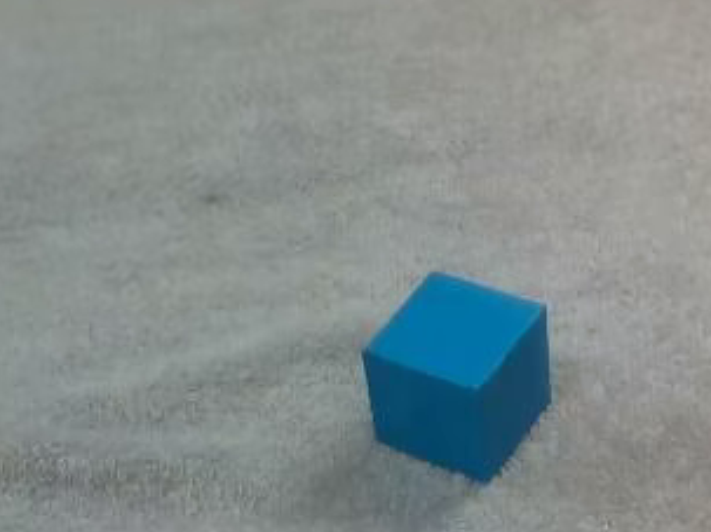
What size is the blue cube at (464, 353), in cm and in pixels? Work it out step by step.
True span ~ 5.6 cm
Edge pixels: (425, 460), (489, 287)
Span in pixels = sqrt((489 - 425)**2 + (460 - 287)**2) = 184 px
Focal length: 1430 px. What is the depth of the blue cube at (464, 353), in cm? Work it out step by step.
Distance = focal length * true span / span in pixels = 1430 * 5.6 / 184 = 43.5 cm
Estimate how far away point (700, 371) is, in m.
0.445
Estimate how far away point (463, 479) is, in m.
0.433
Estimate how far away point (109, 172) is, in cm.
58.0
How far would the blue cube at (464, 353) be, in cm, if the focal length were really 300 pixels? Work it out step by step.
Distance = focal length * true span / span in pixels = 300 * 5.6 / 184 = 9.1 cm
